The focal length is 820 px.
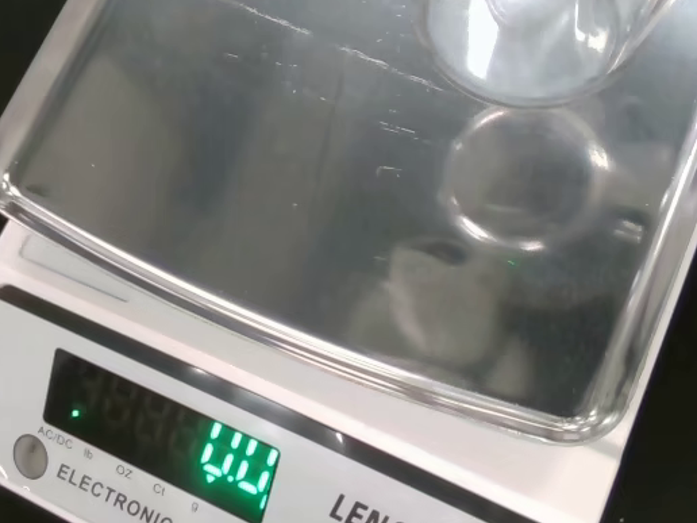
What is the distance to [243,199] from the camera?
0.733ft

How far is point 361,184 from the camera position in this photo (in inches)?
8.63

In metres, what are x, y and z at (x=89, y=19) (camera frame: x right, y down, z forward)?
(-0.076, -0.071, 0.243)

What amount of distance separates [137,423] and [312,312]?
71mm

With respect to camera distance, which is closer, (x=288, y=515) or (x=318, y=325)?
(x=318, y=325)

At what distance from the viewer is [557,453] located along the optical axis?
8.09 inches

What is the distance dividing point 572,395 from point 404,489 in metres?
0.053

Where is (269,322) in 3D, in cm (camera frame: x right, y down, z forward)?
(-2.0, 1.6, 21.0)

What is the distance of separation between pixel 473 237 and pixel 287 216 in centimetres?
5.0

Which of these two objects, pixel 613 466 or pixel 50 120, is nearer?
pixel 613 466

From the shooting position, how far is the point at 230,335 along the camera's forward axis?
0.228 meters

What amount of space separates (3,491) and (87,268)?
96 millimetres

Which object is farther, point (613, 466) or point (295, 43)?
point (295, 43)

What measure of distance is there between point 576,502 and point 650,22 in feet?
0.408

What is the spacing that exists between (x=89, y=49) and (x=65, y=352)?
0.294 feet

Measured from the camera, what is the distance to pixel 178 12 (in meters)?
0.243

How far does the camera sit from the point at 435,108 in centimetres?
22.2

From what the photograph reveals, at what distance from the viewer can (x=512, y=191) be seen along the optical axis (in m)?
0.211

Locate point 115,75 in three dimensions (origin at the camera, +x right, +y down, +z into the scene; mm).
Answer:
(-67, -54, 239)

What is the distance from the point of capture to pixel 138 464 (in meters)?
0.246

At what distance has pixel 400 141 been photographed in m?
0.221
